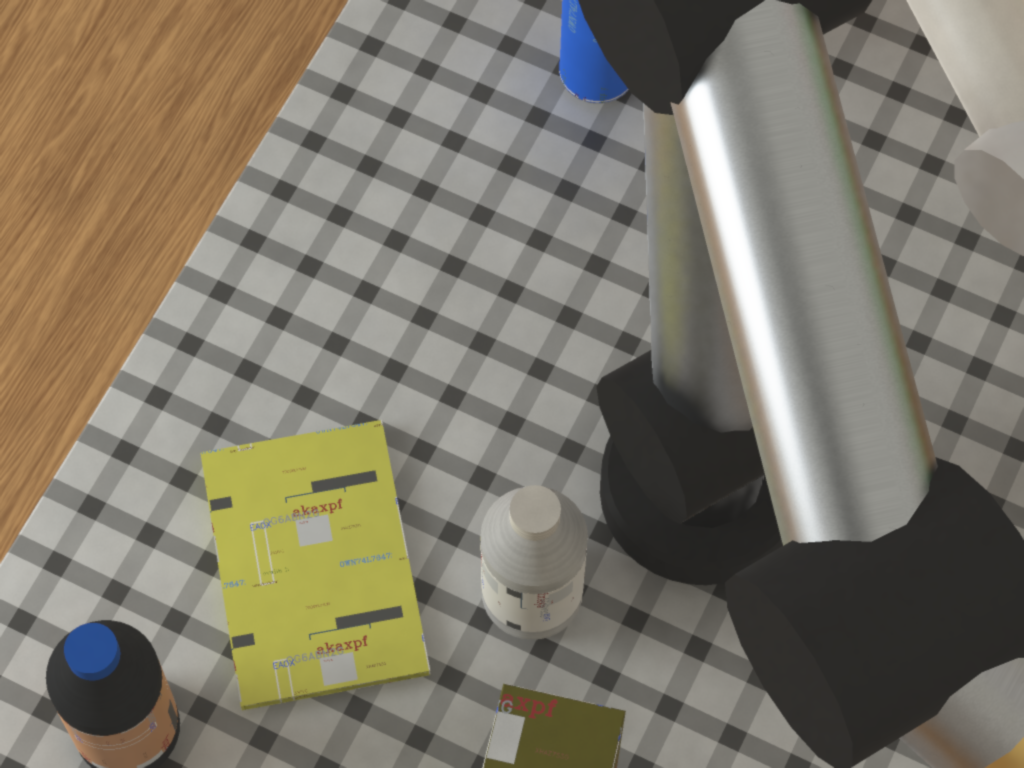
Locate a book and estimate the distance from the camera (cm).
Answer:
(313,565), 158.0 cm

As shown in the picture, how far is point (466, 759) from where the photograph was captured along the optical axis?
5.043 feet

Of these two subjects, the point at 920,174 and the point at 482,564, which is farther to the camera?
the point at 920,174

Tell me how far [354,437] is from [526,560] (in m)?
0.196

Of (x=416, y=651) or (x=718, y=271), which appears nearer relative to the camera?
(x=718, y=271)

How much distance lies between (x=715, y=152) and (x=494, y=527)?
43.1 cm

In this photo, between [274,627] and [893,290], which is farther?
[893,290]

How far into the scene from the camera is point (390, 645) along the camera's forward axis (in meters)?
1.558

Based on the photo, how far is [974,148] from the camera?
1.321 metres

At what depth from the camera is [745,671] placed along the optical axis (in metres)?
1.562

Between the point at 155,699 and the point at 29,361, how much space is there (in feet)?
4.041

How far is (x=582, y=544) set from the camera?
4.882 ft

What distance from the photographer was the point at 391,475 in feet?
5.270

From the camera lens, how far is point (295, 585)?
5.165ft

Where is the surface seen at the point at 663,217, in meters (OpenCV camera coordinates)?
(0.078, -0.085, 1.278)

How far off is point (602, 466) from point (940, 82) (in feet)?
1.283

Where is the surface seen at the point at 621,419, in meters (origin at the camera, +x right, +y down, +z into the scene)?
(0.065, 0.021, 1.482)

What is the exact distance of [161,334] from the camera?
165.8 cm
